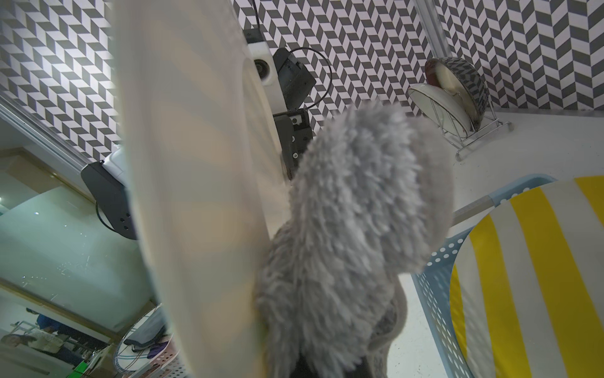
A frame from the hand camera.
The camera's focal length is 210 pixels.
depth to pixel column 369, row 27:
58 cm
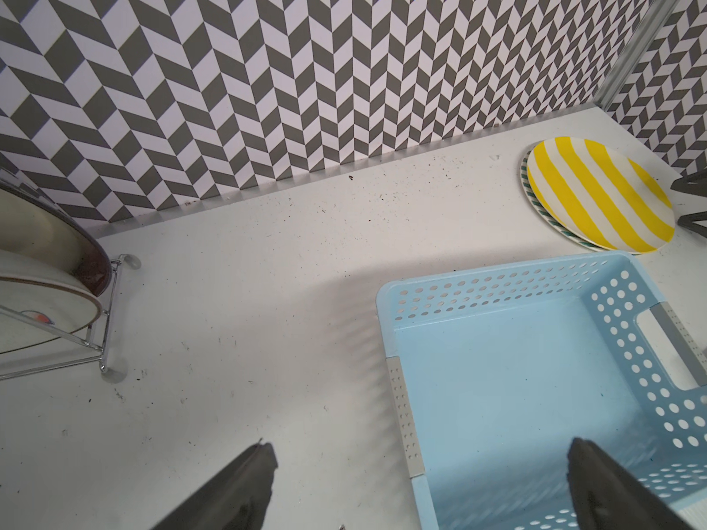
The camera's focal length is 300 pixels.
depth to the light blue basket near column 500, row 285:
30 cm
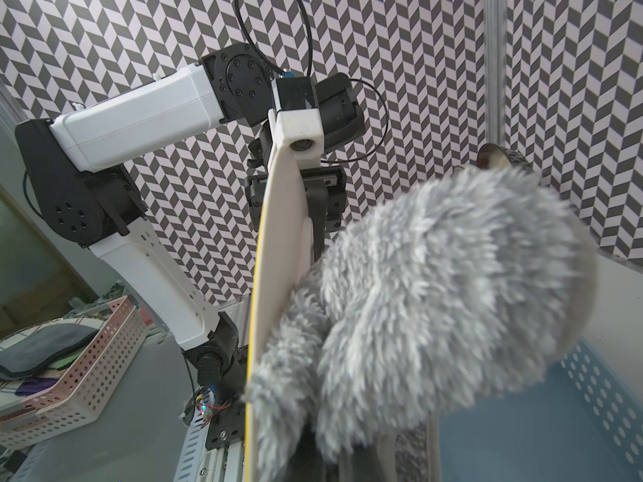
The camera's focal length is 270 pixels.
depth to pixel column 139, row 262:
34 cm
